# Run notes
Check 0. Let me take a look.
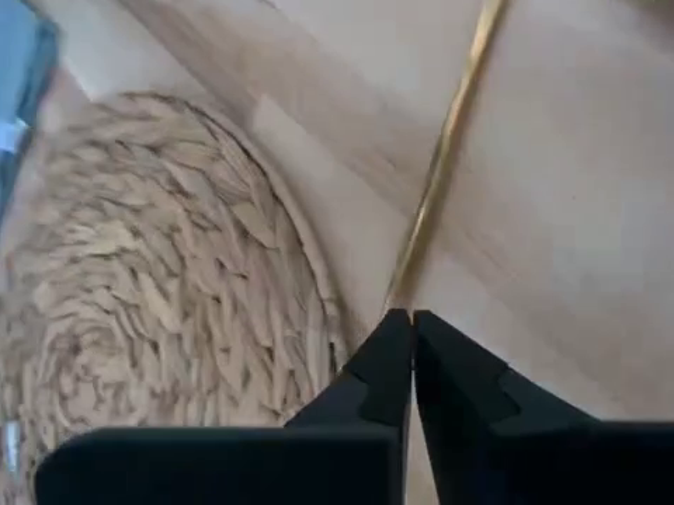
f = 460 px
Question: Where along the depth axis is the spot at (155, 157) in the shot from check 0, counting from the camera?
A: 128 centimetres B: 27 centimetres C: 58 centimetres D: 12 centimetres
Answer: B

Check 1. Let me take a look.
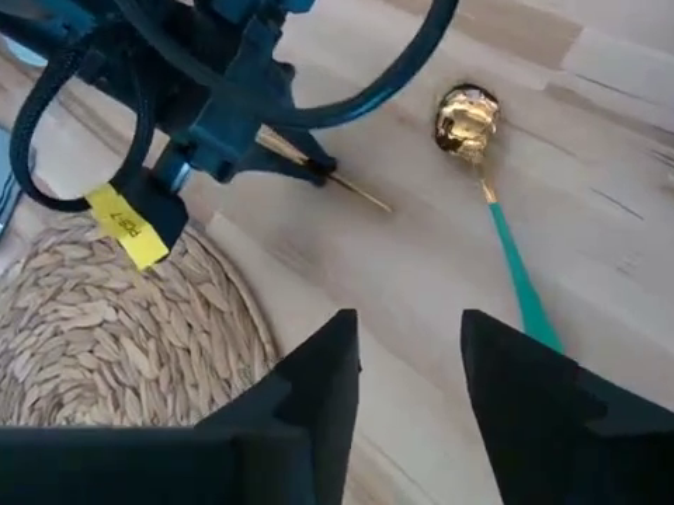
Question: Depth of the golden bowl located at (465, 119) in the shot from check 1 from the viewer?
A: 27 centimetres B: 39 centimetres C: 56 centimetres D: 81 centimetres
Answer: A

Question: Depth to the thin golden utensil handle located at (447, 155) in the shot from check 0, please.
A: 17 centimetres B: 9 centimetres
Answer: A

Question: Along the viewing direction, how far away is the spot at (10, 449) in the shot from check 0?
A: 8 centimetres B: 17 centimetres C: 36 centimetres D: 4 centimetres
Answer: C

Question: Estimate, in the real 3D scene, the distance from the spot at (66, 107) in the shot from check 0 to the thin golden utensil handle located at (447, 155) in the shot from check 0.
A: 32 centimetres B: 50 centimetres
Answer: A

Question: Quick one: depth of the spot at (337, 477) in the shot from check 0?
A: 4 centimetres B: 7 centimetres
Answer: A

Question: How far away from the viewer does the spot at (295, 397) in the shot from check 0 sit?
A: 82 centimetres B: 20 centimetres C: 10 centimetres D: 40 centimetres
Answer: B

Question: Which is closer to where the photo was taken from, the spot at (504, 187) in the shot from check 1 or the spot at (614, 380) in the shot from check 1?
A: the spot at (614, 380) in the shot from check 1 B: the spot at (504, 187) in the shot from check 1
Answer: A

